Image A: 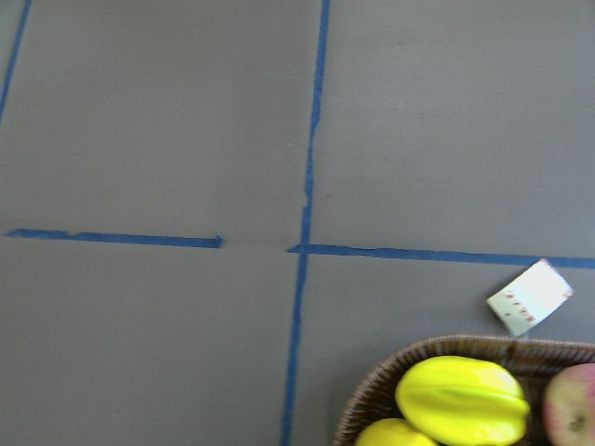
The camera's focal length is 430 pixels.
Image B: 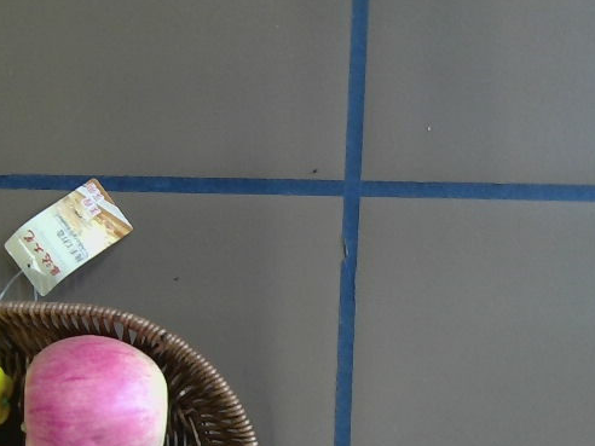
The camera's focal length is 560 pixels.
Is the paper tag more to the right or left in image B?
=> left
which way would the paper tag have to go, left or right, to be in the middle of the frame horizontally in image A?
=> left
